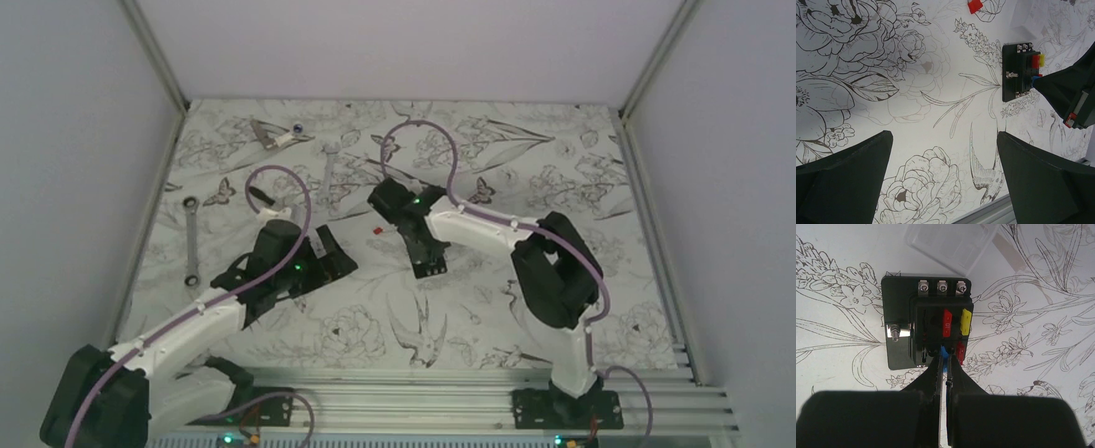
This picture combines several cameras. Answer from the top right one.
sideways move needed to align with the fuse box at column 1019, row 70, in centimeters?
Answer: Right 11.6 cm.
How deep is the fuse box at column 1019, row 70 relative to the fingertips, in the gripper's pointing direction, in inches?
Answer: About 5.5 in.
